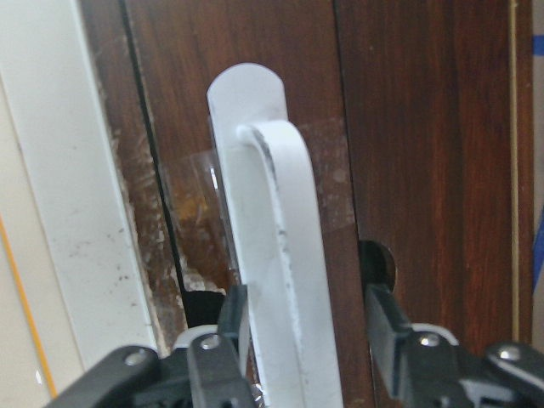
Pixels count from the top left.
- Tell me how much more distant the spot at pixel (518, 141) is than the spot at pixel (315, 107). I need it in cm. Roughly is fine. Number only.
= 4
